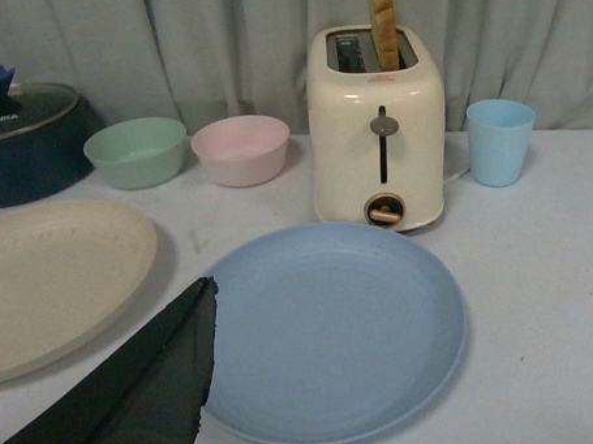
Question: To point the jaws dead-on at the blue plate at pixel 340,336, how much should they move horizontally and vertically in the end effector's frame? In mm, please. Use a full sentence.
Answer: The sideways and vertical offset from the gripper's axis to the blue plate at pixel 340,336 is 28 mm to the left and 256 mm down.

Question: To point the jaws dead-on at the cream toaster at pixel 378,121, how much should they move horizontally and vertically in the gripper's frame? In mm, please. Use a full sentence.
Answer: The alignment correction needed for the cream toaster at pixel 378,121 in the gripper frame is 2 mm to the right and 122 mm down.

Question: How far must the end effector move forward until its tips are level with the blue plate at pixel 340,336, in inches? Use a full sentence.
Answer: Moving straight along its axis, the tool tip reaches the level of the blue plate at pixel 340,336 after 8.3 in.

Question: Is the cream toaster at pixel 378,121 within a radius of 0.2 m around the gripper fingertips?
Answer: No.

